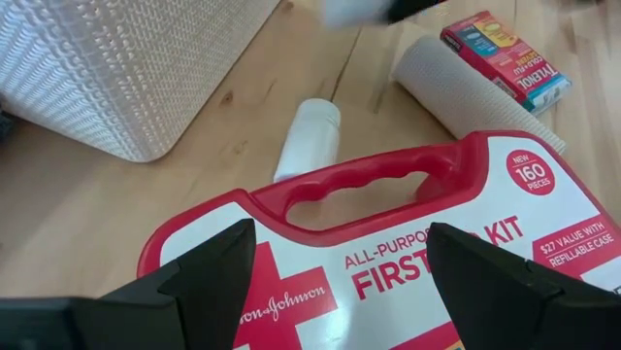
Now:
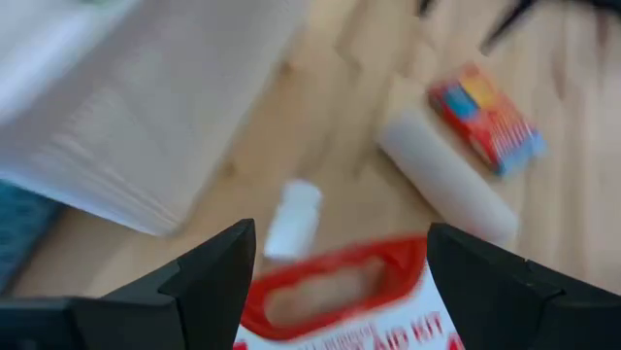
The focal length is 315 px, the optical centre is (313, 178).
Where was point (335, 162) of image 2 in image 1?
[348, 97]
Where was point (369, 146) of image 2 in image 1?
[384, 84]
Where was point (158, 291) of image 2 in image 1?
on the gripper
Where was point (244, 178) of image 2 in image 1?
[245, 106]
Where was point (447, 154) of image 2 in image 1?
[478, 75]
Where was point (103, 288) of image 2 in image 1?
[65, 216]
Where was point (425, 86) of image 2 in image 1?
[437, 32]
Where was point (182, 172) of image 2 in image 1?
[178, 59]
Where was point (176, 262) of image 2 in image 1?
on the gripper
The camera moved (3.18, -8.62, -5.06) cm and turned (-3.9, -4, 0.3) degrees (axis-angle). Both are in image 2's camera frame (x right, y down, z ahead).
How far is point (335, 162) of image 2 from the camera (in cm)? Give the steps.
Match in image 1: (348, 97)
Lens distortion: small
Corrected for the turn = (348, 97) rotated by (3.9, 4, -0.3) degrees = (371, 72)
Shift in y = 72 - 162 = -90 px
Pixels from centre = 72 - 178 = -106 px
Depth = (focal length * move down - pixels from centre * move ahead) / shift = (315 * (-8.62) - (-106) * (-5.06)) / (-90) = (-2715.3 - 536.36) / (-90) = -3251.66 / (-90) = 36.1 cm
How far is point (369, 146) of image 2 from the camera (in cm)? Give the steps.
Match in image 1: (384, 84)
Lens distortion: small
Corrected for the turn = (384, 84) rotated by (3.9, 4, -0.3) degrees = (409, 58)
Shift in y = 58 - 146 = -88 px
Pixels from centre = 58 - 178 = -120 px
Depth = (focal length * move down - pixels from centre * move ahead) / shift = (315 * (-8.62) - (-120) * (-5.06)) / (-88) = (-2715.3 - 607.2) / (-88) = -3322.5 / (-88) = 37.8 cm
